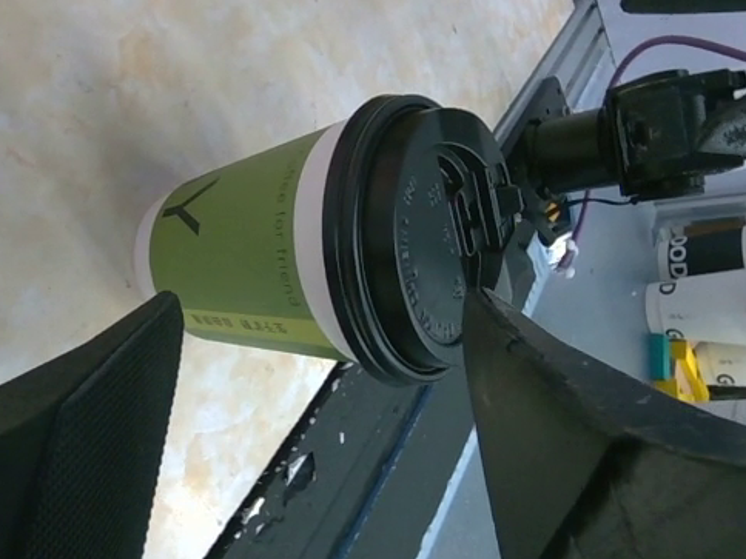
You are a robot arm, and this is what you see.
By how much should the gripper move forward to bring its tips level with the green paper cup in centimetres?
3.4
Is the pointing axis of your fingers within 5 cm of the black lid? True or false?
True
What forward distance along the tool axis separates the fingertips from the black lid in centimetres?
5.4
Lateral shift needed to align the end effector with the green paper cup in centimetres?
left: 0.9
